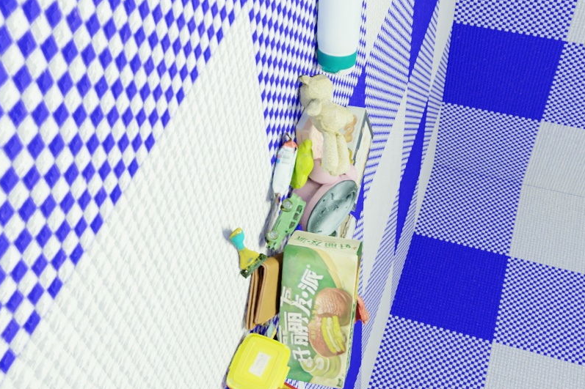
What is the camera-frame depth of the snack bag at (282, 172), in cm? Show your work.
Edge pixels: (290, 137), (276, 198)
True size parallel to the image plane: about 9.1 cm
Apparent size = sqrt((290 - 276)^2 + (198 - 137)^2) = 63 px
Focal length: about 670 px
Distance = focal length * true size / apparent size = 670 * 9.1 / 63 = 96.8 cm
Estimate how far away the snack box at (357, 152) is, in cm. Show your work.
Edge pixels: (357, 106), (357, 211)
True size parallel to the image plane: about 21.6 cm
Apparent size = 211 - 106 = 105 px
Distance = focal length * true size / apparent size = 670 * 21.6 / 105 = 137.8 cm
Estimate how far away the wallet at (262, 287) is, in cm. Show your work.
Edge pixels: (270, 256), (259, 325)
True size parallel to the image plane: about 10.7 cm
Apparent size = sqrt((270 - 259)^2 + (325 - 256)^2) = 70 px
Distance = focal length * true size / apparent size = 670 * 10.7 / 70 = 102.4 cm
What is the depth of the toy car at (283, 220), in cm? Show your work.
Edge pixels: (298, 196), (271, 253)
True size parallel to the image plane: about 9.4 cm
Apparent size = sqrt((298 - 271)^2 + (253 - 196)^2) = 63 px
Distance = focal length * true size / apparent size = 670 * 9.4 / 63 = 100.0 cm
